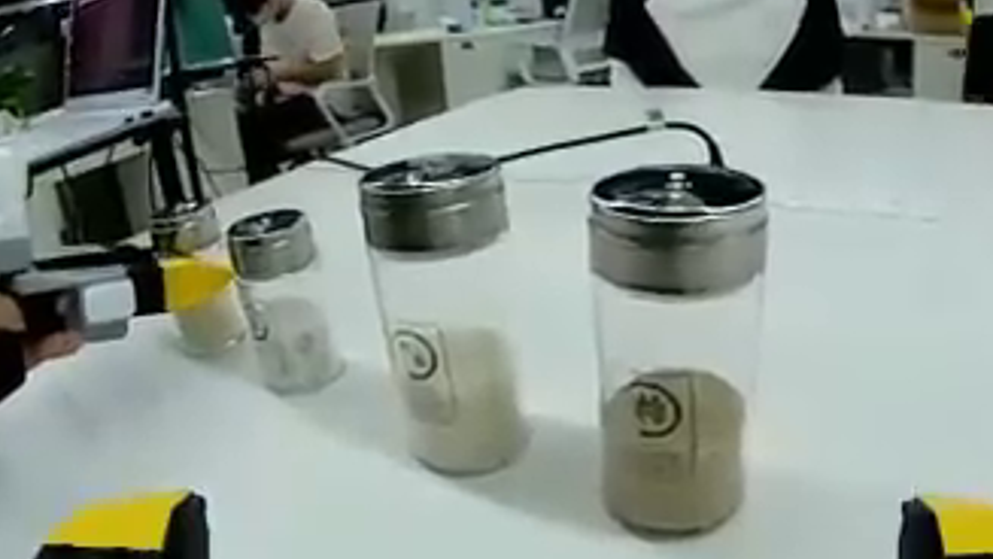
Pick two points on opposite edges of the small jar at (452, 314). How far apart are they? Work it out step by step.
True span ≈ 4.4 cm
Opposite edges: (386, 327), (502, 305)
Span in the image = √((502 − 386)² + (327 − 305)²) = 118 px
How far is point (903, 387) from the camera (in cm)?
26.5
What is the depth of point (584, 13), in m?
3.282
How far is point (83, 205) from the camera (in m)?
1.991
